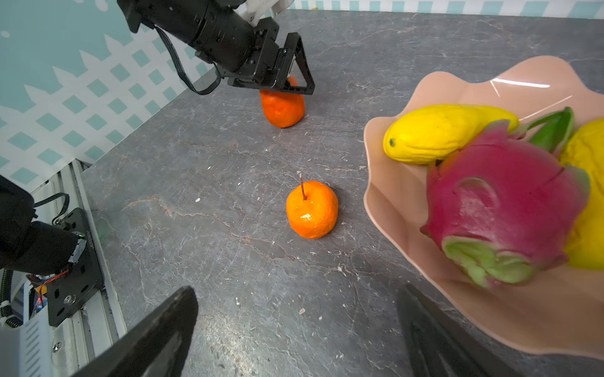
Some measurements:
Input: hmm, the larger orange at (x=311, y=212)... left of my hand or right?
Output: Right
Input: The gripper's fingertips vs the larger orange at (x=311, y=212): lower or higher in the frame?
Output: Lower
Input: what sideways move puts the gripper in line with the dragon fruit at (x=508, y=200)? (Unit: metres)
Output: Right by 0.131 m
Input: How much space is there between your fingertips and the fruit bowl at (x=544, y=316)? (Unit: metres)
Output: About 0.170 m
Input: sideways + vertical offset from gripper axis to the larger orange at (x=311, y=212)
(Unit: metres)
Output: Right by 0.018 m; down by 0.042 m
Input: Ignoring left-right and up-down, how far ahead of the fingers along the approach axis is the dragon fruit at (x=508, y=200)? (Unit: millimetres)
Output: About 47 mm
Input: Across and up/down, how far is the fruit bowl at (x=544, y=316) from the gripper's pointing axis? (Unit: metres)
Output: Right by 0.161 m; down by 0.048 m
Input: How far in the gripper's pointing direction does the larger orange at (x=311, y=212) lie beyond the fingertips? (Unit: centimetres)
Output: About 12.3 cm
